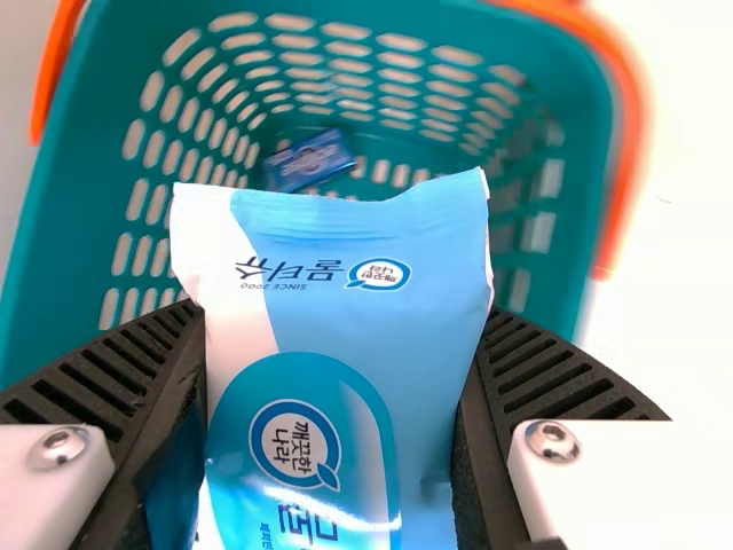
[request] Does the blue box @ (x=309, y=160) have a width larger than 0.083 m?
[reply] no
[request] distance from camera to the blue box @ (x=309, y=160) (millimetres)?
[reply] It's 381 mm away.
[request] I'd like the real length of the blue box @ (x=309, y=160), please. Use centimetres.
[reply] Probably 7.8 cm.
